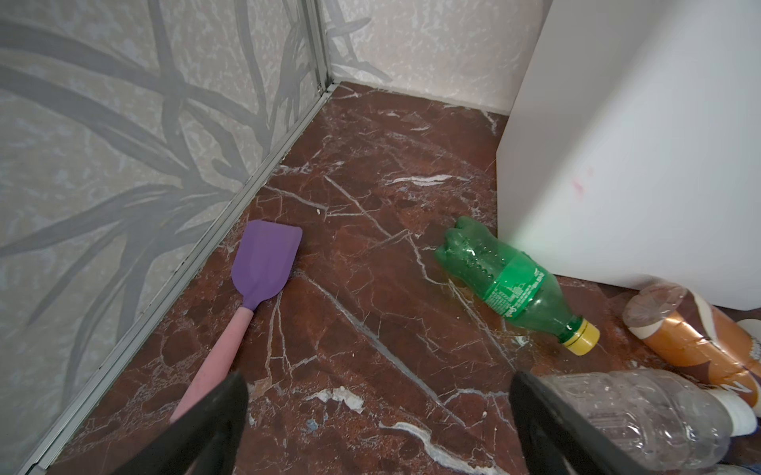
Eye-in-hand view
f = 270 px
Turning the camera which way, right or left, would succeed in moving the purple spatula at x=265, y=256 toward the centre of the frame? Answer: Left.
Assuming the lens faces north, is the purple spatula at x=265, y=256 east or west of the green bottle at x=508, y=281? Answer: West.
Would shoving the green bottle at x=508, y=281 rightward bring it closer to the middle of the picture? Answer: No.
